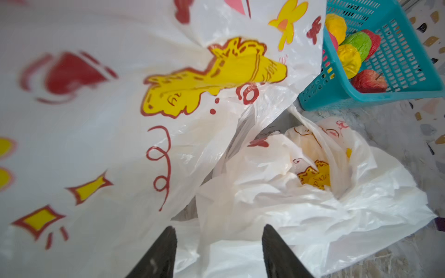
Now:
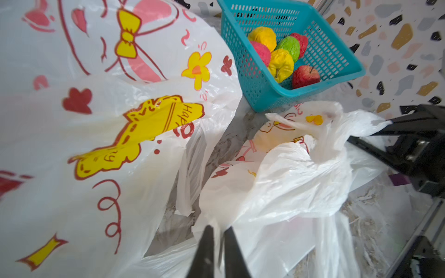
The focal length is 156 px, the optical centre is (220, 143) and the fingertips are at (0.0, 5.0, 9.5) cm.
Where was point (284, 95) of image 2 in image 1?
[352, 97]
